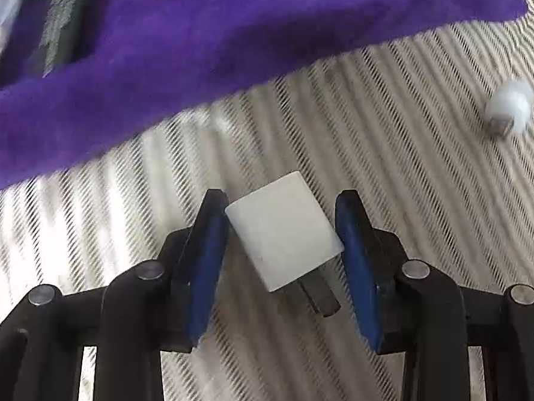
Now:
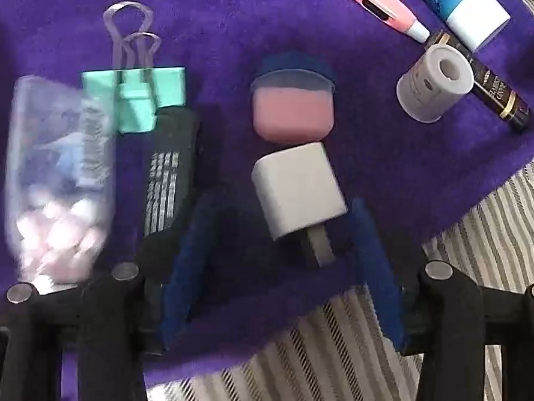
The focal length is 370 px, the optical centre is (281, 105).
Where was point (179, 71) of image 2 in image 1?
out of view
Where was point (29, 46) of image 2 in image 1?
out of view
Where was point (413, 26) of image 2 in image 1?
out of view
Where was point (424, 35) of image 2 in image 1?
out of view
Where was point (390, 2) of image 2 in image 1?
out of view
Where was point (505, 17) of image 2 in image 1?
out of view
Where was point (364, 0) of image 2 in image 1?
out of view
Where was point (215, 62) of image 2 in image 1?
out of view
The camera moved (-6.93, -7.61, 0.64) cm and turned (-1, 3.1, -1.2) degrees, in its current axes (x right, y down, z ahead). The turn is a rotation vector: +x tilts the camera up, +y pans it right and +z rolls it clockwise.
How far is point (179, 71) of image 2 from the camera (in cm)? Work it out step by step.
Same point in image 1: out of view, so can't triangulate
Depth by eye ≈ 14.3 cm
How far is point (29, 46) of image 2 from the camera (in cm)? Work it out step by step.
Same point in image 1: out of view, so can't triangulate
Depth by eye ≈ 15.3 cm
